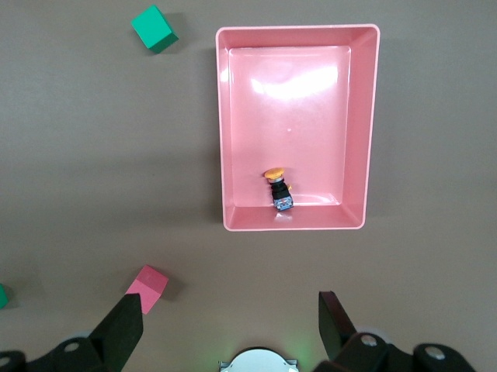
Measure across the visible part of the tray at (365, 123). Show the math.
Actual size ≈ 32.3 cm
Opposite edges: (297, 26), (301, 229)
Size in pixels = sqrt((301 - 297)^2 + (229 - 26)^2) = 203 px
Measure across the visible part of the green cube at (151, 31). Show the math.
Actual size ≈ 5.1 cm
Opposite edges: (141, 39), (167, 20)
Size in pixels = sqrt((167 - 141)^2 + (39 - 20)^2) = 32 px
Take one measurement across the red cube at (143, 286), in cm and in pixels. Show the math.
Actual size ≈ 6.2 cm
Opposite edges: (133, 280), (159, 297)
Size in pixels = sqrt((159 - 133)^2 + (297 - 280)^2) = 31 px
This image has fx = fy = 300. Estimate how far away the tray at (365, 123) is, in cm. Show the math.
Distance = focal length * actual size / size in pixels = 300 * 32.3 / 203 = 47.7 cm
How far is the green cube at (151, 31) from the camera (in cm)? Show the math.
Distance = focal length * actual size / size in pixels = 300 * 5.1 / 32 = 47.8 cm
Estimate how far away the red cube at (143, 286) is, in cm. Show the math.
Distance = focal length * actual size / size in pixels = 300 * 6.2 / 31 = 60.0 cm
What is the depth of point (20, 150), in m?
0.583
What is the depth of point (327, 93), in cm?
54.8
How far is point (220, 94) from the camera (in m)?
0.469
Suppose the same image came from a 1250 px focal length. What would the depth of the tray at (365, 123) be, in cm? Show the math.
Distance = focal length * actual size / size in pixels = 1250 * 32.3 / 203 = 198.9 cm
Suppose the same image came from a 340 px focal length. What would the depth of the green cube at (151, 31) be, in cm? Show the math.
Distance = focal length * actual size / size in pixels = 340 * 5.1 / 32 = 54.2 cm
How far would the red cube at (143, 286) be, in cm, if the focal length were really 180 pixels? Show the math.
Distance = focal length * actual size / size in pixels = 180 * 6.2 / 31 = 36.0 cm
